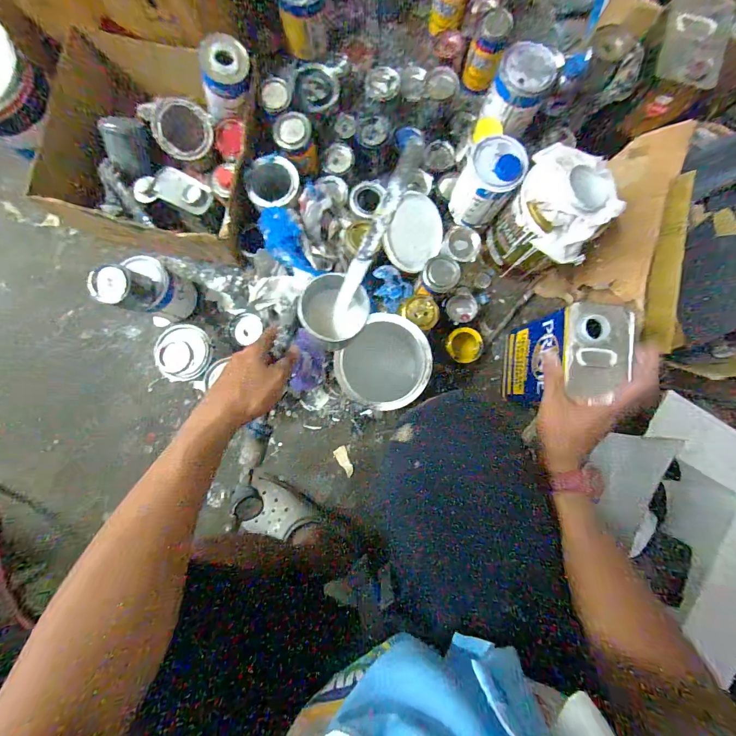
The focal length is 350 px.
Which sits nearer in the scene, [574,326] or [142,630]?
[142,630]

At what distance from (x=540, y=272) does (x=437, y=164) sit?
323 millimetres

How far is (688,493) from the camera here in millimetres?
680

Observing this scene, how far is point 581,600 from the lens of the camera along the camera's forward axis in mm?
363

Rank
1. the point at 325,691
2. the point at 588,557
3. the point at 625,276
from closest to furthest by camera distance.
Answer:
the point at 325,691, the point at 588,557, the point at 625,276

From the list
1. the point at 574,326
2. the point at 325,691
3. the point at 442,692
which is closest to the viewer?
the point at 442,692

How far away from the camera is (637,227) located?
636 millimetres

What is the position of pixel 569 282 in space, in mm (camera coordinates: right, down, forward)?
(435, -184, 758)

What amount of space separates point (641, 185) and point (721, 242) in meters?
0.239

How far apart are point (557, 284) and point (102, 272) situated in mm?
873

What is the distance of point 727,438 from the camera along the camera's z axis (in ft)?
2.171

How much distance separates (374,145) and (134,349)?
2.264ft

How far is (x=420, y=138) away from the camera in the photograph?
745 millimetres

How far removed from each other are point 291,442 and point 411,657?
52.9 centimetres

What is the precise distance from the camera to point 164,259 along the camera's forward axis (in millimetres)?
775

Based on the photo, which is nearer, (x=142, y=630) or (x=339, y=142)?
(x=142, y=630)

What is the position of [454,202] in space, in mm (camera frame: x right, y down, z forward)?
(180, -342, 726)

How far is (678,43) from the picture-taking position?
592mm

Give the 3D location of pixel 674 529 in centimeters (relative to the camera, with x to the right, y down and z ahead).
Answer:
(60.8, 32.1, 69.7)

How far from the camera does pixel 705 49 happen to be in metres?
0.586

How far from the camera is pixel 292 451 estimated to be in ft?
2.543

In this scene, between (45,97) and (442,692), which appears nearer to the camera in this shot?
(442,692)

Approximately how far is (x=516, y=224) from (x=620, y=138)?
285mm
